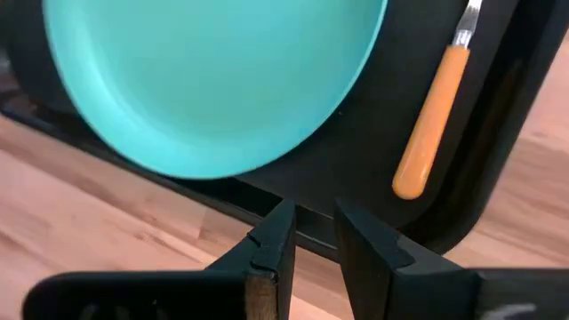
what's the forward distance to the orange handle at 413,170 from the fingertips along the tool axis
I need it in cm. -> 7.4 centimetres
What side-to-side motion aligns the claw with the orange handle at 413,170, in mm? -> 68 millimetres to the right
